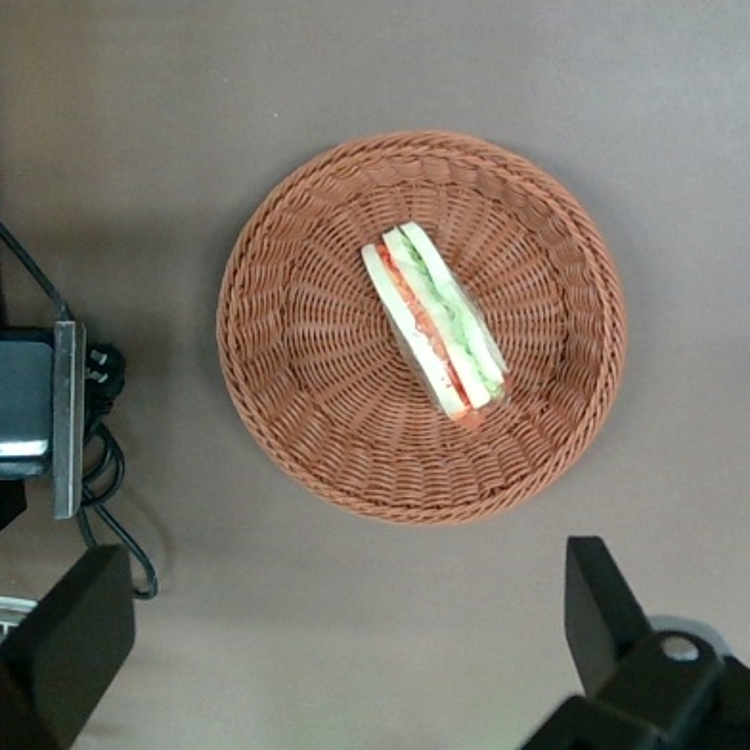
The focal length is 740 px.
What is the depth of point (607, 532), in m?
0.623
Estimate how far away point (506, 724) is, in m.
0.670
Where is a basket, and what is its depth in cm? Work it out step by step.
Location: (291, 387)
Edge pixels: (218, 354), (623, 303)
Apparent size = √((623 − 218)² + (354 − 303)²) = 408 px
Physical size ≈ 29.1 cm
Depth = focal length × physical size / apparent size = 740 × 29.1 / 408 = 52.8 cm
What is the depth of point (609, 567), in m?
0.132
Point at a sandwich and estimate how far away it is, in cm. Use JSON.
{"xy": [435, 320], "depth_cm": 48.9}
